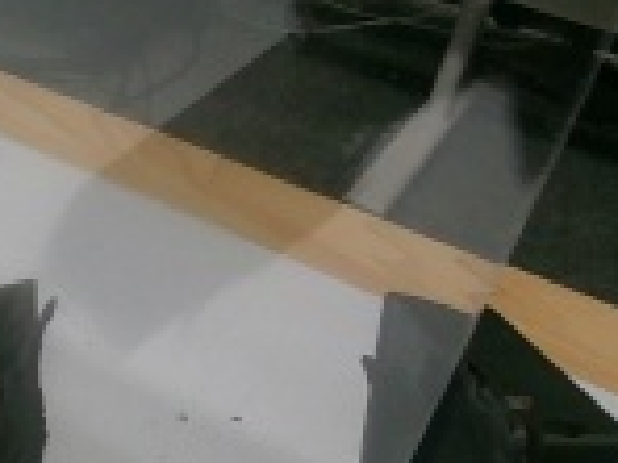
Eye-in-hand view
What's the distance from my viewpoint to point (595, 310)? Roughly 0.384 metres from the viewpoint.
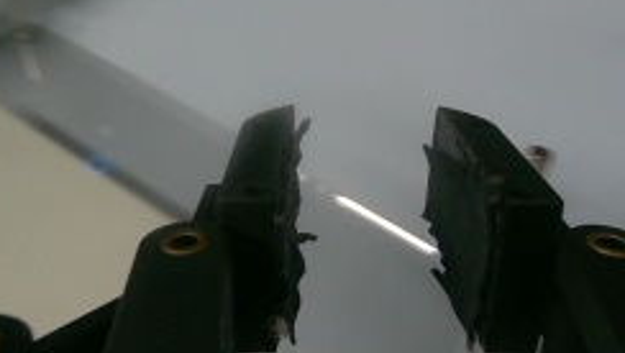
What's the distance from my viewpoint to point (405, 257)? Roughly 0.207 metres from the viewpoint.
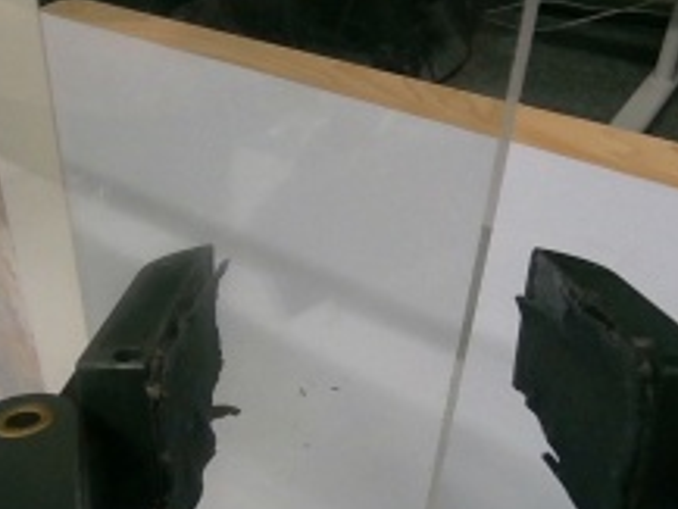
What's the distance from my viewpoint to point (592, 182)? Roughly 0.358 metres from the viewpoint.
